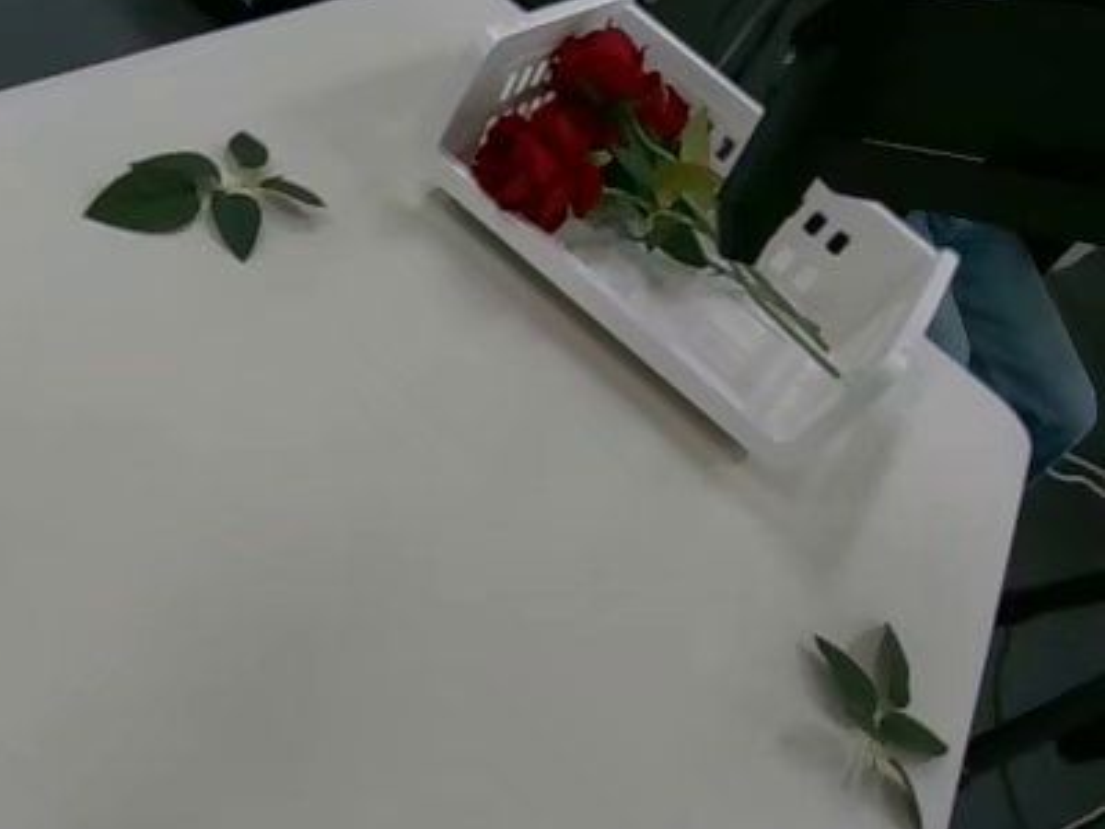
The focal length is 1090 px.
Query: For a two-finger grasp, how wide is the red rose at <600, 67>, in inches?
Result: 2.8 inches
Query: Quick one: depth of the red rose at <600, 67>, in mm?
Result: 819 millimeters
